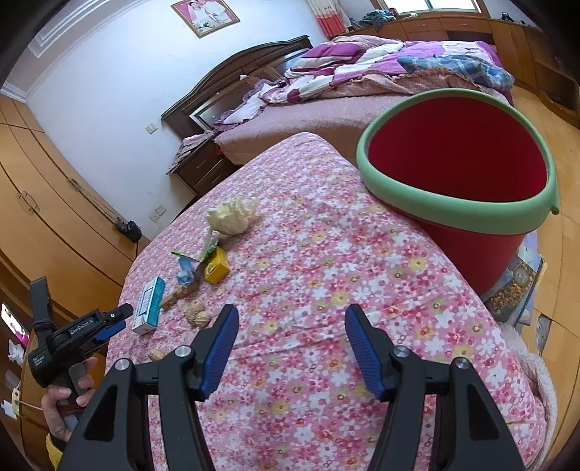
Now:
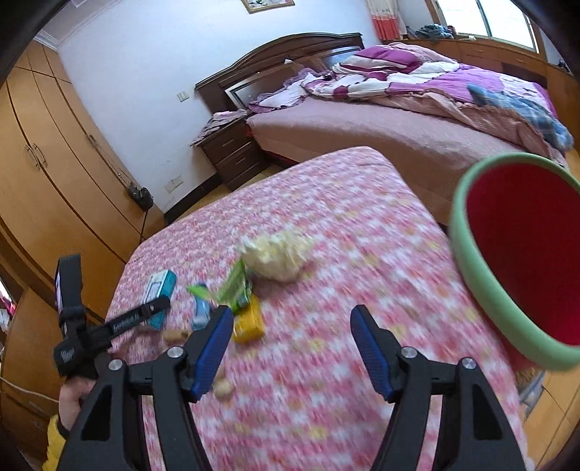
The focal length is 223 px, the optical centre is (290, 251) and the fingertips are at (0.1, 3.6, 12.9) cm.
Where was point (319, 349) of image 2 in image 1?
[266, 266]
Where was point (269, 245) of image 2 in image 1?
[224, 207]
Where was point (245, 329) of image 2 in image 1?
[213, 267]
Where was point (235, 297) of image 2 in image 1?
[206, 250]
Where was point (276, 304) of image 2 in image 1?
[236, 250]
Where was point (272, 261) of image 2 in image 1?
[227, 216]
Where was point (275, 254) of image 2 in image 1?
[228, 211]
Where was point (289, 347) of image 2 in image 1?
[246, 273]
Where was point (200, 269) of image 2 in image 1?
[184, 252]
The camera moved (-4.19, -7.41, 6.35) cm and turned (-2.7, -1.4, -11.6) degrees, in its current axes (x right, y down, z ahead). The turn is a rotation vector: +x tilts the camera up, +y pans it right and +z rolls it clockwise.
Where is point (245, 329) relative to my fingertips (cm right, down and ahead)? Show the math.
Same point in image 1: (213, 267)
Lens distortion: small
Without the rotation = (213, 267) rotated by (2.7, 1.4, 11.6) degrees = (218, 241)
Parallax in y = 241 - 329 = -88 px
Pixels from centre = 241 - 251 = -10 px
Depth = (focal length × move down - pixels from centre × move ahead) / parallax = (223 × (-7.41) - (-10) × 6.35) / (-88) = (-1652.43 - (-63.5)) / (-88) = -1588.93 / (-88) = 18.1 cm
Right of the camera ≈ -3.9 cm
Down from the camera ≈ 6.6 cm
Offset = (right, down, depth) - fingertips = (-3.9, 6.6, 18.1) - (0.1, 3.6, 12.9) = (-4.0, 3.0, 5.2) cm
Would the fingertips close on that exact spot? no
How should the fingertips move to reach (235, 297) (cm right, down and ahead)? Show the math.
Same point in image 1: (206, 250)
Lens distortion: small
Without the rotation = (206, 250) rotated by (2.7, 1.4, 11.6) degrees = (215, 223)
Parallax in y = 223 - 297 = -74 px
Pixels from centre = 223 - 251 = -28 px
Depth = (focal length × move down - pixels from centre × move ahead) / parallax = (223 × (-7.41) - (-28) × 6.35) / (-74) = (-1652.43 - (-177.8)) / (-74) = -1474.63 / (-74) = 19.9 cm
Right of the camera ≈ -5.2 cm
Down from the camera ≈ 4.2 cm
Offset = (right, down, depth) - fingertips = (-5.2, 4.2, 19.9) - (0.1, 3.6, 12.9) = (-5.3, 0.6, 7.0) cm
Would the fingertips close on that exact spot? no
